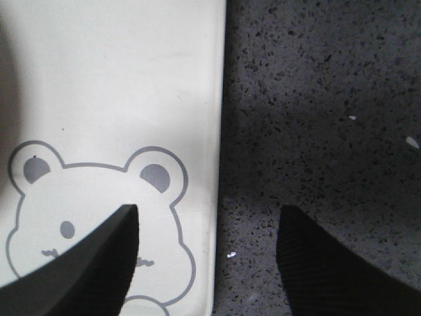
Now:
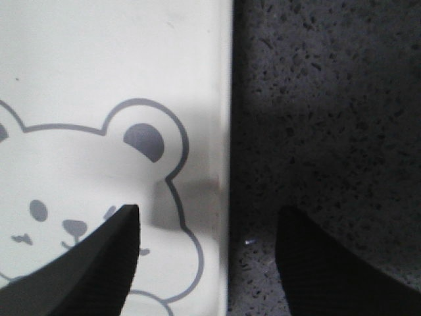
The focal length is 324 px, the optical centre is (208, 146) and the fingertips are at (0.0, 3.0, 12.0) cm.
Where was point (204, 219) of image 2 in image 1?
[197, 237]
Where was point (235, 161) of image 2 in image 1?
[221, 193]
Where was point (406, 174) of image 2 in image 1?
[339, 206]
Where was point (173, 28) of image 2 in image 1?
[181, 100]
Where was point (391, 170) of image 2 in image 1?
[329, 202]
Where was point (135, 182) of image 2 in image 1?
[146, 207]
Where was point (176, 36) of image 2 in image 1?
[183, 105]
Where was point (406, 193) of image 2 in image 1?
[340, 219]
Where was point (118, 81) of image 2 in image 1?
[138, 134]
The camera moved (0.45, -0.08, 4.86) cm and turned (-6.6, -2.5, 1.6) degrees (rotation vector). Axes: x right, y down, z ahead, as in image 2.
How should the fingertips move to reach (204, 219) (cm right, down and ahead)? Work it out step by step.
Match in image 1: (197, 237)
Lens distortion: small
Without the rotation = (197, 237) rotated by (6.6, 2.5, -1.6) degrees = (213, 198)
Parallax in y = 198 - 219 = -21 px
Pixels from centre = 198 - 146 = 52 px
Depth = (focal length * move down - pixels from centre * move ahead) / parallax = (324 * (-0.08) - 52 * 4.86) / (-21) = (-25.92 - 252.72) / (-21) = -278.64 / (-21) = 13.3 cm
Right of the camera = (x - centre x) * depth / focal length = (204 - 208) * 13.3 / 324 = -0.2 cm
Down from the camera = (y - centre y) * depth / focal length = (219 - 146) * 13.3 / 324 = 3.0 cm
Offset = (right, down, depth) - fingertips = (-0.2, 3.0, 13.3) - (0.0, 3.0, 12.0) = (-0.2, 0.0, 1.3) cm
Between the fingers? maybe
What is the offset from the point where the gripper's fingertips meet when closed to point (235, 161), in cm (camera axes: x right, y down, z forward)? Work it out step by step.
Match in image 1: (221, 193)
Lens distortion: small
Without the rotation = (221, 193) rotated by (6.6, 2.5, -1.6) degrees = (236, 155)
Parallax in y = 155 - 161 = -6 px, too small to triangulate
Depth ≈ 12.5 cm
Right of the camera = (x - centre x) * depth / focal length = (235 - 208) * 12.5 / 324 = 1.0 cm
Down from the camera = (y - centre y) * depth / focal length = (161 - 146) * 12.5 / 324 = 0.6 cm
Offset = (right, down, depth) - fingertips = (1.0, 0.6, 12.5) - (0.0, 3.0, 12.0) = (1.0, -2.4, 0.5) cm
Between the fingers? no
